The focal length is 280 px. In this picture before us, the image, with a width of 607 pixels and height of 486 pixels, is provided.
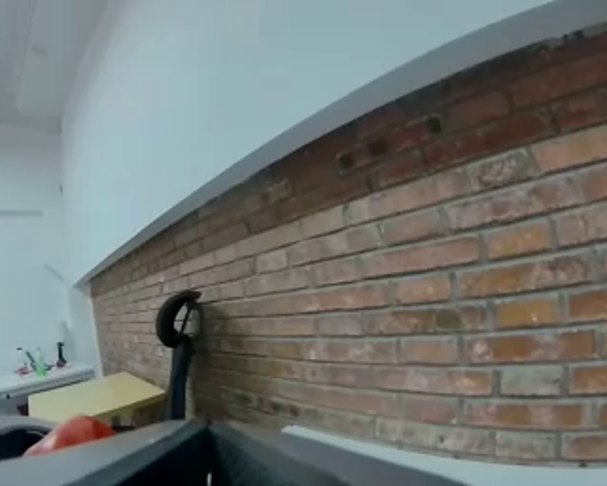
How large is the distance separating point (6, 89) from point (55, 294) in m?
1.818

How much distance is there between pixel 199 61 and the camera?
0.722 m

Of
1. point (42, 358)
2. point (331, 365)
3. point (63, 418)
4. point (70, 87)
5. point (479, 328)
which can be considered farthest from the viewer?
point (70, 87)

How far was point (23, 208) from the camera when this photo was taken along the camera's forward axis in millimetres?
1600

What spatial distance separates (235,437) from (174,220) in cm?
95.6

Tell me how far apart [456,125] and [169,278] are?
103.2 centimetres

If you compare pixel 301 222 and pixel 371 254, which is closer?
pixel 371 254

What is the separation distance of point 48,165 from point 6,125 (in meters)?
0.575

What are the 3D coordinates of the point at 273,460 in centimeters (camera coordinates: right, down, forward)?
(-0.6, 6.3, 6.9)

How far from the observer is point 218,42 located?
67.4 centimetres

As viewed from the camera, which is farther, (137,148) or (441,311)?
(137,148)

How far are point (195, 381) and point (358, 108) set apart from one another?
98.6cm

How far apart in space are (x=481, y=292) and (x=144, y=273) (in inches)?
49.33

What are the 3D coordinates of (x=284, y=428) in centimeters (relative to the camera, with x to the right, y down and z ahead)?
(-3.0, 49.6, 67.9)

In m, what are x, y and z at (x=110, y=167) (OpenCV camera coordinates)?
(-0.873, -0.386, 1.131)

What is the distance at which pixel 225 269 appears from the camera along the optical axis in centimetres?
84.8

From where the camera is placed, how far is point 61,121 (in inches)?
79.93

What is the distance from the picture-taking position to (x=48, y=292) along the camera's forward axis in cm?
159.6

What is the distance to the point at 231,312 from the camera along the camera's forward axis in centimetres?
82.5

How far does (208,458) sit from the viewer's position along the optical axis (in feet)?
0.269

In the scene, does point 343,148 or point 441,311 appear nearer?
point 441,311

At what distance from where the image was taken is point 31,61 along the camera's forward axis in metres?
1.375

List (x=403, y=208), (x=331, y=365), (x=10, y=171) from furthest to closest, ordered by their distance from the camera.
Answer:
1. (x=10, y=171)
2. (x=331, y=365)
3. (x=403, y=208)
